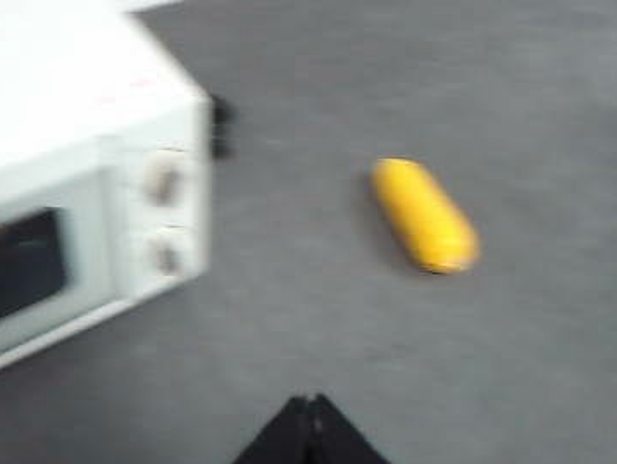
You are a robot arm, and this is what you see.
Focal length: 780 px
The range from the camera to the spot at pixel (479, 140) is 79.6 centimeters.
In camera coordinates, the spot at pixel (283, 375) has a depth of 59.1 centimeters.
The spot at pixel (543, 411) has a depth from the camera of 59.3 centimeters.
The depth of the spot at pixel (311, 314) is 63.1 centimeters.
Between the spot at pixel (112, 256) and the spot at pixel (562, 319), the greater distance from the camera belongs to the spot at pixel (562, 319).
Seen from the camera, the spot at pixel (343, 237) lies at a depth of 69.1 centimeters.
